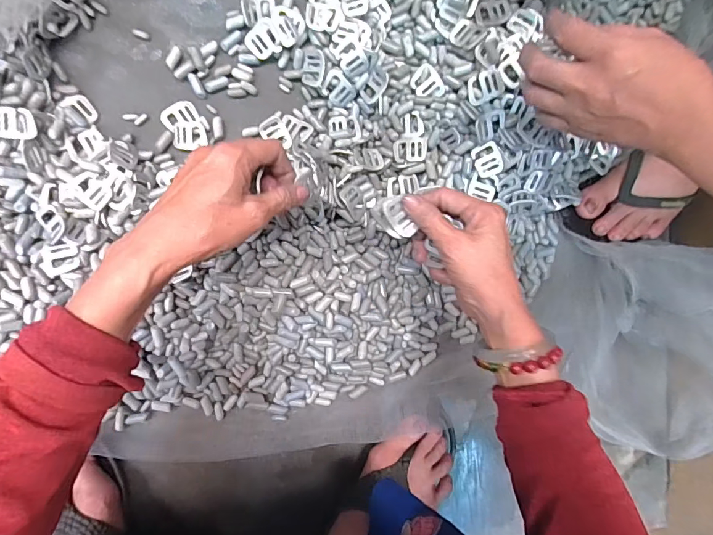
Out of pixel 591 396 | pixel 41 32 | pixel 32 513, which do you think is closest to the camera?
pixel 32 513

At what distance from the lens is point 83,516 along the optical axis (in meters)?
0.375

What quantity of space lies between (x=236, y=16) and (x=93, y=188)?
21.1 cm

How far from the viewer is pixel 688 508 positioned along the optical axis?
0.745 m

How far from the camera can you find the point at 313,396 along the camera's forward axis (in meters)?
0.443

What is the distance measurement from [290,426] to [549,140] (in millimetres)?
388

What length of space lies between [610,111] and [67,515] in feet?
1.835

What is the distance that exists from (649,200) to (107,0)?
568mm

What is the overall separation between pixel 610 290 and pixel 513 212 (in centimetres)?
14.9

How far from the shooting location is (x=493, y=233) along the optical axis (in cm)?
30.7

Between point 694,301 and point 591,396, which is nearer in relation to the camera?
point 694,301

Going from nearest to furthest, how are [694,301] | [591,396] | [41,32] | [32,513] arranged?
1. [32,513]
2. [41,32]
3. [694,301]
4. [591,396]

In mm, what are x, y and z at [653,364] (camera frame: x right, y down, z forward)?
(349, 114, 489)

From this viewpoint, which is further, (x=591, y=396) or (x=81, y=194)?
(x=591, y=396)

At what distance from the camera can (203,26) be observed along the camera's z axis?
0.401 metres

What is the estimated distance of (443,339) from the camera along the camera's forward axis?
47.0 cm

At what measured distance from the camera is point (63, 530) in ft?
1.230

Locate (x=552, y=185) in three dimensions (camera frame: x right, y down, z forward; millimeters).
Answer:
(205, -86, 434)

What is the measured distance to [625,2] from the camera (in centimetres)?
42.3

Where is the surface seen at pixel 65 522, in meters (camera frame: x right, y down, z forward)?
(-0.262, 0.230, 0.375)

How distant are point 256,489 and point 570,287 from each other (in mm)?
418

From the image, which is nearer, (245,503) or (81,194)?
(81,194)

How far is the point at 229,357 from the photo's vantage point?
1.402ft
